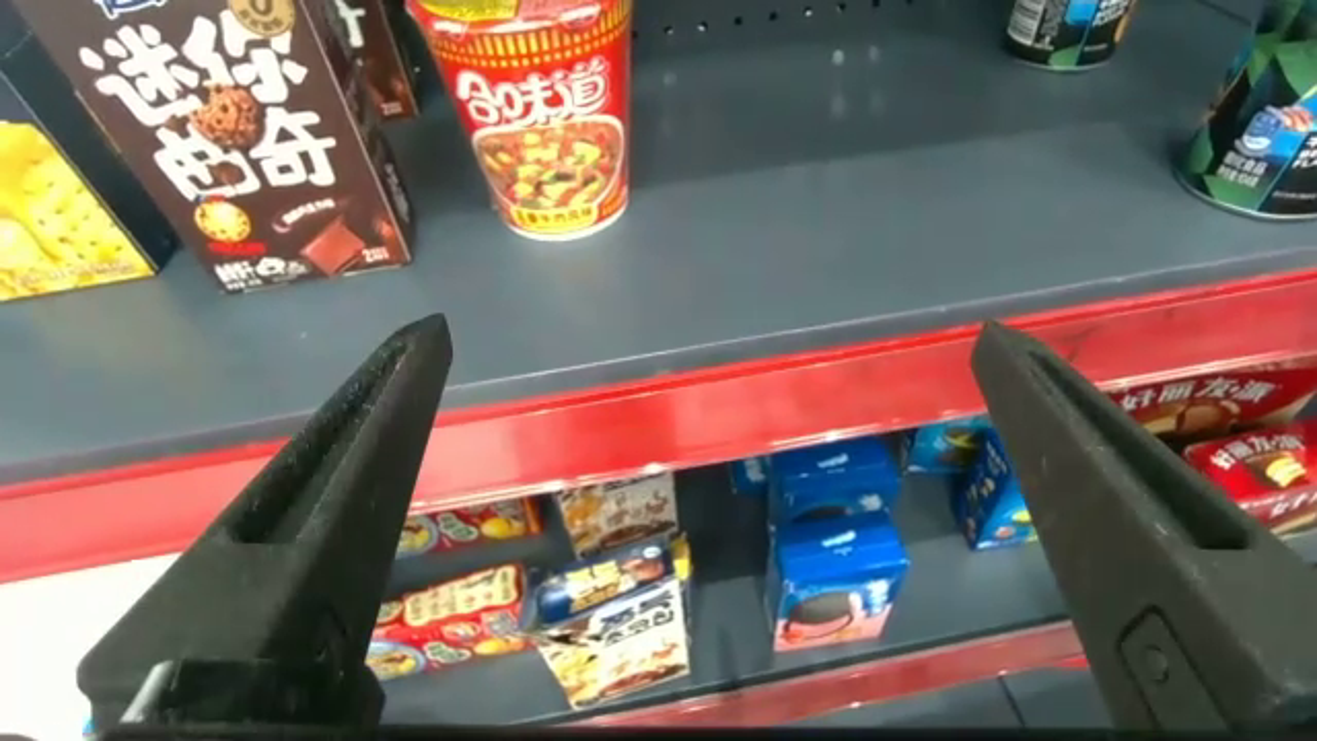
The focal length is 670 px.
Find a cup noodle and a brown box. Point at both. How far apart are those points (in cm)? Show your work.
Cup noodle: at (540, 114), depth ≈ 27.0 cm
Brown box: at (227, 134), depth ≈ 25.6 cm
Offset across the image ≈ 12.0 cm
Depth offset = 27.0 - 25.6 = 1.4 cm
Total distance = √(offset across the image² + depth offset²) = √(12.0² + 1.4²) = 12.1 cm
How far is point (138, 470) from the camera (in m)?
0.246
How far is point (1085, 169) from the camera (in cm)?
33.3
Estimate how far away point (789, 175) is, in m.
0.340
